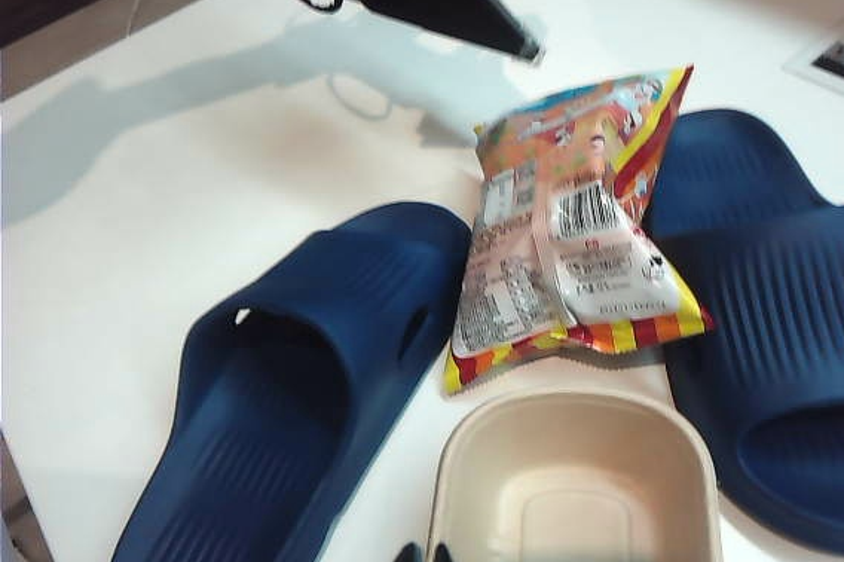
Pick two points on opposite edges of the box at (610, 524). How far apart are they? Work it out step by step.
True size ≈ 11.3 cm
Endpoints: (431, 524), (718, 524)
Apparent size = 718 − 431 = 287 px
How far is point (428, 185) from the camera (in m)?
0.479
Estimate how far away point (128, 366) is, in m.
0.417
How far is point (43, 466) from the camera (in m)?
0.381
